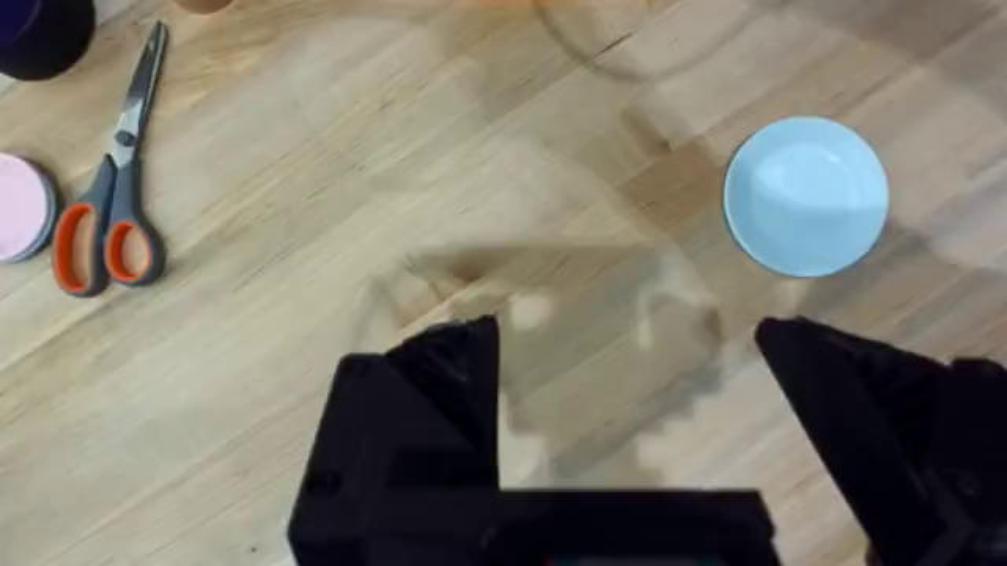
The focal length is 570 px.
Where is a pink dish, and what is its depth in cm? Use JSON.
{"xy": [24, 205], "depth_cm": 41.8}
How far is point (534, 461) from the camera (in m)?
0.413
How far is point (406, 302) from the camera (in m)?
0.420
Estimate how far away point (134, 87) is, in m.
0.425
